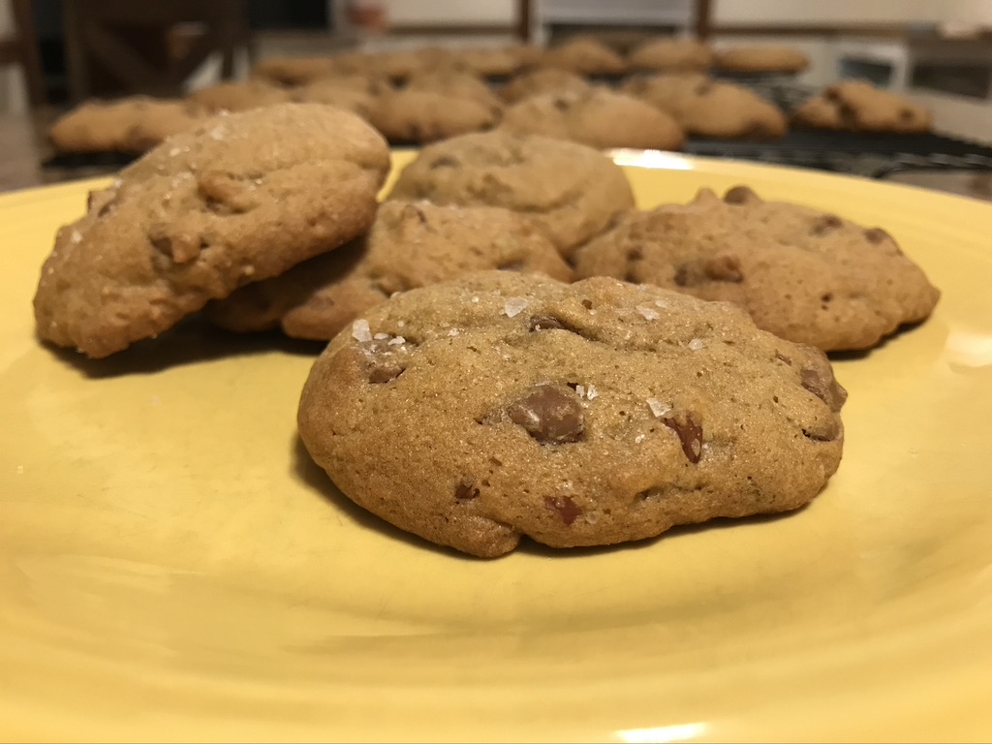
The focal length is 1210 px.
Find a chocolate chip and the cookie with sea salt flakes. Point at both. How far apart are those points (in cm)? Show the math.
Chocolate chip: at (549, 415), depth ≈ 15.2 cm
Cookie with sea salt flakes: at (568, 415), depth ≈ 15.2 cm
Difference across the image ≈ 0.2 cm
Depth difference = 15.2 − 15.2 = 0.0 cm
Total distance = √(difference across the image² + depth difference²) = √(0.2² + 0.0²) = 0.2 cm
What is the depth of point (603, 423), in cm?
15.3
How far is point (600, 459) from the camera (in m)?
0.15
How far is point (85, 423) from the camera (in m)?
0.18
